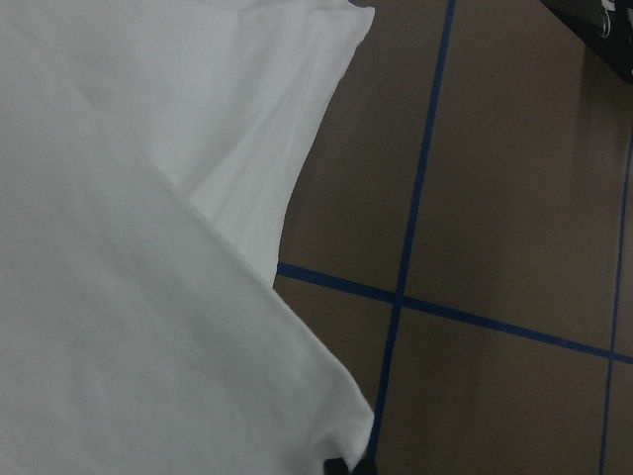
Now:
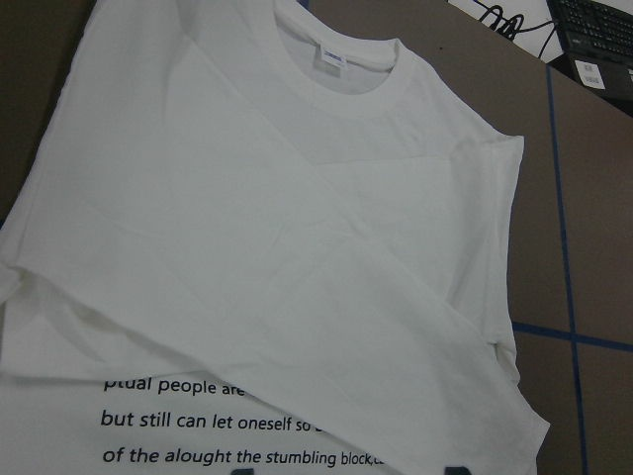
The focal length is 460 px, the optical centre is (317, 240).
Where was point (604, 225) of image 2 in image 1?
[493, 164]
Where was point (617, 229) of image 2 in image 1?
[511, 173]
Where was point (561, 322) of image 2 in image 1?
[382, 278]
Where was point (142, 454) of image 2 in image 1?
out of view
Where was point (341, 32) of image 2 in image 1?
out of view
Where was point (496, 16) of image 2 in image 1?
out of view
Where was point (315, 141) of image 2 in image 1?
out of view
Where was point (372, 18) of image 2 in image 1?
out of view
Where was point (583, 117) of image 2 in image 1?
[500, 18]
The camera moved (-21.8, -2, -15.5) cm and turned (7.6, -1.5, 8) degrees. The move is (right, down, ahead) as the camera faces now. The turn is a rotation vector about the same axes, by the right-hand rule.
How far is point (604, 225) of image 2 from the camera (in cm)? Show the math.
Same point in image 1: (493, 164)
Lens distortion: small
With the camera's turn undone = (493, 164) rotated by (-7.6, 1.5, -8) degrees = (496, 201)
Parallax in x = 496 - 604 = -108 px
Pixels from centre = 496 - 317 = 179 px
Depth = (focal length · move right - pixels from centre · move ahead) / parallax = (460 · (-21.8) - 179 · (-15.5)) / (-108) = (-10028 - (-2774.5)) / (-108) = -7253.5 / (-108) = 67.2 cm
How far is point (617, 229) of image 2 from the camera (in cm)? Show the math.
Same point in image 1: (511, 173)
Lens distortion: small
With the camera's turn undone = (511, 173) rotated by (-7.6, 1.5, -8) degrees = (515, 207)
Parallax in x = 515 - 617 = -102 px
Pixels from centre = 515 - 317 = 198 px
Depth = (focal length · move right - pixels from centre · move ahead) / parallax = (460 · (-21.8) - 198 · (-15.5)) / (-102) = (-10028 - (-3069)) / (-102) = -6959 / (-102) = 68.2 cm
